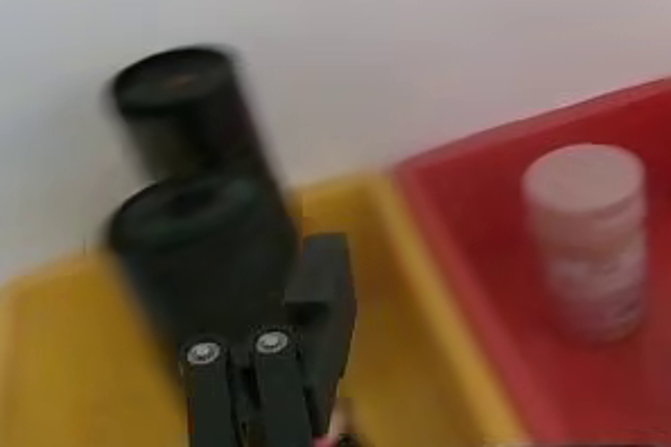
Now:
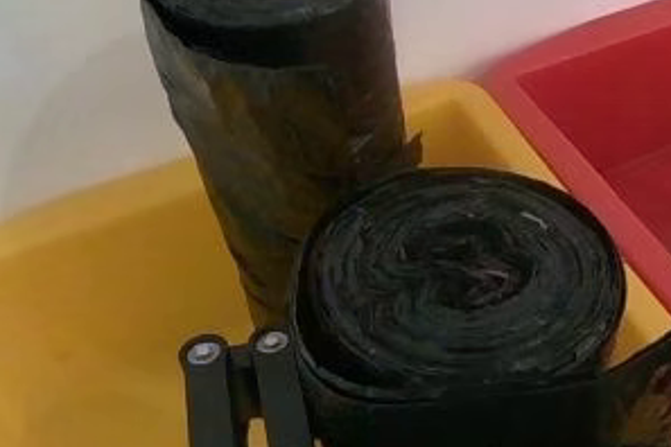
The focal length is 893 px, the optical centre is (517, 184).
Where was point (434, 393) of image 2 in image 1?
[153, 245]
